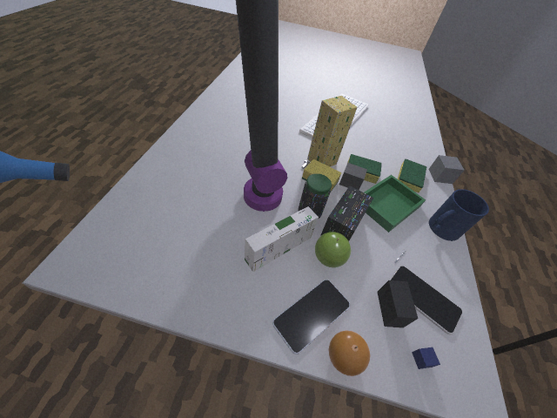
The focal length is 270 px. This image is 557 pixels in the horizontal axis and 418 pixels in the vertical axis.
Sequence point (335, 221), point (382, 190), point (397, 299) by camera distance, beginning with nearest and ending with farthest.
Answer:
point (397, 299) < point (335, 221) < point (382, 190)

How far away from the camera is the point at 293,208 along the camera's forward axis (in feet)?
2.413

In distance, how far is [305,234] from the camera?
25.09 inches

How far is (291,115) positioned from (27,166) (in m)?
0.808

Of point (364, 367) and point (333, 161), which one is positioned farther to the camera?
point (333, 161)

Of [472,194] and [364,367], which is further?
[472,194]

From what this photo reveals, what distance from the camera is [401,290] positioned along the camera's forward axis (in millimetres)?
549

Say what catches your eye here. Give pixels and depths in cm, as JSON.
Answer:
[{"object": "box", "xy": [347, 212], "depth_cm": 64.1}, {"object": "block", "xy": [352, 176], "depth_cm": 77.5}, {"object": "mug", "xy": [457, 215], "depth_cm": 66.4}]

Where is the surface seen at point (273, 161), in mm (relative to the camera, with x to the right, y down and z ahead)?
(-11, -109, 617)

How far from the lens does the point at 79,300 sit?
526mm

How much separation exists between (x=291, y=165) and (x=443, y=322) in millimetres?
559

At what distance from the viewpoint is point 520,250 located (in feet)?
6.229

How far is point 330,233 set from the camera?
60.9 centimetres

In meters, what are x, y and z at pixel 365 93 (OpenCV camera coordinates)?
(0.390, -0.519, 1.212)

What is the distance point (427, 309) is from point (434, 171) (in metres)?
0.487

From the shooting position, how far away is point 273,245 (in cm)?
56.8

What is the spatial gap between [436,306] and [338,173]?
41.2cm

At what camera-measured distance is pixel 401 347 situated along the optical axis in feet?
1.764
